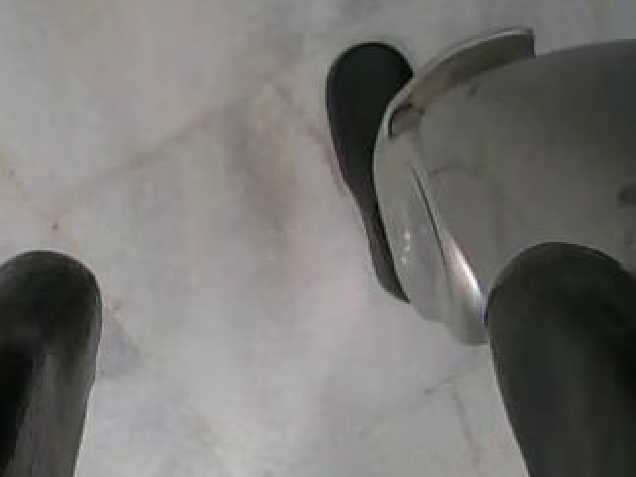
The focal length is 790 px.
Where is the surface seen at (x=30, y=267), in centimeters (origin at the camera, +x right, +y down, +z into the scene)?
(-3.4, 0.3, 9.2)

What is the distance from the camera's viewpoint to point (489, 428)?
2.103ft

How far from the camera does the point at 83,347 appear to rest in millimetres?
93

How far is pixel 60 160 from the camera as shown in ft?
1.88

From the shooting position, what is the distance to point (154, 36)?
56.3cm

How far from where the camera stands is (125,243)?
0.59m

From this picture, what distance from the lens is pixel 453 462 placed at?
0.64 metres

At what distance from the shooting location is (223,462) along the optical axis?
62.5cm

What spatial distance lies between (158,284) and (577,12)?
36.0 centimetres

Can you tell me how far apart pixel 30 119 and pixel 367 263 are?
0.885 ft

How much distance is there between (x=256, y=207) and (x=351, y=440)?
7.84 inches

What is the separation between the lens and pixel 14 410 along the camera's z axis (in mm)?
65

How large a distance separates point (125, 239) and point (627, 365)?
0.54 metres

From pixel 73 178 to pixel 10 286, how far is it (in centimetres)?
51.4

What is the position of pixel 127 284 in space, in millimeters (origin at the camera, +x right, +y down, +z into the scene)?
(-145, 35, 594)

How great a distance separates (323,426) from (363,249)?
0.14 meters

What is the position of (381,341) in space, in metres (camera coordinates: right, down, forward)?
(0.047, 0.080, 0.621)

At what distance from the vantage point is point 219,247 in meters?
0.60
